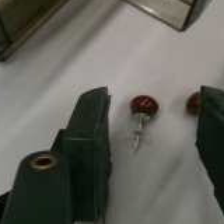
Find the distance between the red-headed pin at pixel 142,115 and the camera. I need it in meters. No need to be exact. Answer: Depth: 0.12 m.
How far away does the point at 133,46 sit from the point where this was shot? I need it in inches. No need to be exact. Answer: Roughly 6 in.
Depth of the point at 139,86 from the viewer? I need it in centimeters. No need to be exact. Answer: It's about 13 cm away.
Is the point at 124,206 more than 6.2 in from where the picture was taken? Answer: No
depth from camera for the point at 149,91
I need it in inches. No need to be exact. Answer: 5 in or so.
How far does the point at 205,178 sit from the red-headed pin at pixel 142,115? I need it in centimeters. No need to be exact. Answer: About 3 cm, straight-line.
